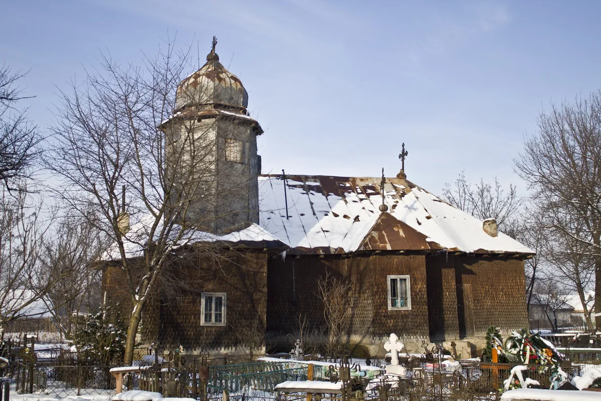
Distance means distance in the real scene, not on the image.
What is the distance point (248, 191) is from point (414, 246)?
20.8 ft

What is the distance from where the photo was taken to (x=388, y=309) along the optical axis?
2034cm

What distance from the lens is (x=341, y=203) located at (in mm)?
24234

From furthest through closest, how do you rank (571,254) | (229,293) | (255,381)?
(571,254)
(229,293)
(255,381)

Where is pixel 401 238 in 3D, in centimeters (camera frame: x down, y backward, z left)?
(137, -2077, -368)

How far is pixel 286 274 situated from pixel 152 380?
10.1 meters

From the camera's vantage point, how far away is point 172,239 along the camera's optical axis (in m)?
15.4

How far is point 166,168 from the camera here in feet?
50.8

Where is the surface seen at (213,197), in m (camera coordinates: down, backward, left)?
(-0.08, -16.22, 2.46)

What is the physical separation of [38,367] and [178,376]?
401 cm

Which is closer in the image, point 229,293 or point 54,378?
point 54,378

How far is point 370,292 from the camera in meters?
20.7

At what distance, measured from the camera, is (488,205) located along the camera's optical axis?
4078cm

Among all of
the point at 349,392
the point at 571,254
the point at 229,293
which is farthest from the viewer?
the point at 571,254

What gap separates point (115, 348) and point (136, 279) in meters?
2.15

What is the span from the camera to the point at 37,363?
14734 mm

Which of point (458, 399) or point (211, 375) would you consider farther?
point (211, 375)

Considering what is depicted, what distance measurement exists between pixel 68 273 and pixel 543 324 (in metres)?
69.7

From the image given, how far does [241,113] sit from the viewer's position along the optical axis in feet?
69.8

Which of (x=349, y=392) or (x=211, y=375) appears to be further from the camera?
(x=211, y=375)

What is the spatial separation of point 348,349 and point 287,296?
115 inches

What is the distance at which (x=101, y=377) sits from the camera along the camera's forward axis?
13.9m

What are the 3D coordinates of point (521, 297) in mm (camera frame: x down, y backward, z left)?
(3942, -23266, -9006)
